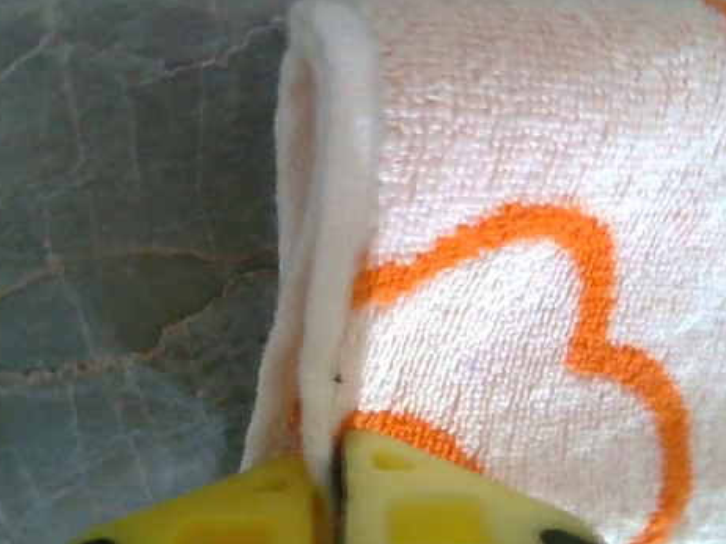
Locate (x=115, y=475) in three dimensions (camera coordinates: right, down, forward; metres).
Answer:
(-0.040, 0.033, 0.098)

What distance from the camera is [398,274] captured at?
0.082 m

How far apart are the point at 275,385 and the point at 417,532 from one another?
2.8cm

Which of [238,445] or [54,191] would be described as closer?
[54,191]

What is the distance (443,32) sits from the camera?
7.6cm

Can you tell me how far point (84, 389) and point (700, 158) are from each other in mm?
98

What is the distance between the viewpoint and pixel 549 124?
0.082 metres

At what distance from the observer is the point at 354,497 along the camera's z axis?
0.068m

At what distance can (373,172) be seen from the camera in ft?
0.246

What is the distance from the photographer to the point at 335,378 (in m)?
0.081

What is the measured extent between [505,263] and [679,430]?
0.172 feet

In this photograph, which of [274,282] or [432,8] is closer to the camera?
[432,8]

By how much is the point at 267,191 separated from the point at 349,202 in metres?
0.023

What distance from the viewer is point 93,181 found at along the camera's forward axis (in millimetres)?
85

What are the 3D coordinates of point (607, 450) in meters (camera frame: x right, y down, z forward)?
(0.041, 0.030, 0.109)

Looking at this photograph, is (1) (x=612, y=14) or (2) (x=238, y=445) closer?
(1) (x=612, y=14)

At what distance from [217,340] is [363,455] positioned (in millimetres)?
34

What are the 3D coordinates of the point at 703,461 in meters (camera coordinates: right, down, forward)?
(0.061, 0.034, 0.117)

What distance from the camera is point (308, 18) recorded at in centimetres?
7.3

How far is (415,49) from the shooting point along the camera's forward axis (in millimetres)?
74
